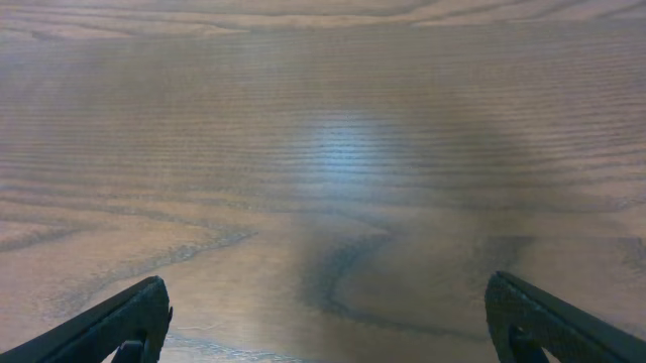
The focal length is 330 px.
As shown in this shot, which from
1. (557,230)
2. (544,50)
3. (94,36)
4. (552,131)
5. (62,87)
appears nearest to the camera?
(557,230)

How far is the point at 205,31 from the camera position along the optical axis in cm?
28.2

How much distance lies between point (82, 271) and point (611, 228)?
30.1 cm

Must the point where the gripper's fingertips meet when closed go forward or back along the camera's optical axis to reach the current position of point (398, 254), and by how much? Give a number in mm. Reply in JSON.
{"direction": "forward", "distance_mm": 86}

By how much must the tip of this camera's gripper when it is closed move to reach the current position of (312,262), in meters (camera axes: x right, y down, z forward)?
(-0.004, 0.011, 0.088)

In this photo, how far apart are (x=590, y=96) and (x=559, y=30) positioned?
0.066 m

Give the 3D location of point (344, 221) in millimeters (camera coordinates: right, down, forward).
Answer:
(14, 24, 192)

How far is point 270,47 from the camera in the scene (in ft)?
0.874

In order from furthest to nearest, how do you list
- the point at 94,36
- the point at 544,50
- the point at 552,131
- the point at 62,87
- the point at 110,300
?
the point at 94,36, the point at 62,87, the point at 544,50, the point at 552,131, the point at 110,300

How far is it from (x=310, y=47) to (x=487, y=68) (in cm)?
13.5

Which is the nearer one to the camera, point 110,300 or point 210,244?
point 110,300

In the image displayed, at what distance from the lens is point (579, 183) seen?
0.632 ft

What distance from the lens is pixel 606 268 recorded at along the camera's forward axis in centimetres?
16.9

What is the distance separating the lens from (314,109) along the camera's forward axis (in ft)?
0.765

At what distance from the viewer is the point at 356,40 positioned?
263mm

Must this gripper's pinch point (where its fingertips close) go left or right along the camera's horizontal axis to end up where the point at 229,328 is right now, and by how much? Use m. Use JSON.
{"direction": "left", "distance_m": 0.047}

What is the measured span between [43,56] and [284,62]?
215 mm

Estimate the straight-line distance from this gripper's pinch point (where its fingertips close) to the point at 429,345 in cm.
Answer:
9.6

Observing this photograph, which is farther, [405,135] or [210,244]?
[405,135]

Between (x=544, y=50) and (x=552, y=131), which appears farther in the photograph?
(x=544, y=50)

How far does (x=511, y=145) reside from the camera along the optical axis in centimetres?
20.8

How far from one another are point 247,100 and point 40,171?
15.2cm

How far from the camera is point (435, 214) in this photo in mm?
190

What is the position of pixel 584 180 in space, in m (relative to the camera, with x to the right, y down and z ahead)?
(0.158, 0.001, 0.193)

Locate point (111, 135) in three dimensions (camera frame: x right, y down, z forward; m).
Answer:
(-0.151, -0.032, 0.236)

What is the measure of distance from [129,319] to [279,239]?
0.112 meters

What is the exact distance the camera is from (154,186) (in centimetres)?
21.3
